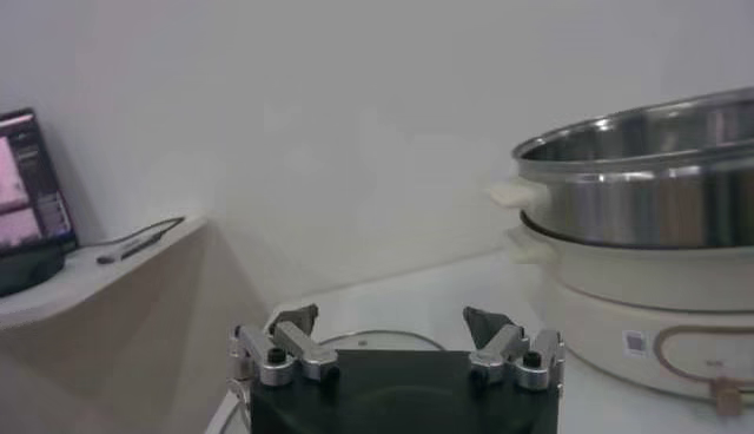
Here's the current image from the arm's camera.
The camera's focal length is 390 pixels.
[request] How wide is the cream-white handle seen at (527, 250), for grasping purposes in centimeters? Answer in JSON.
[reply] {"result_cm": 3.2}
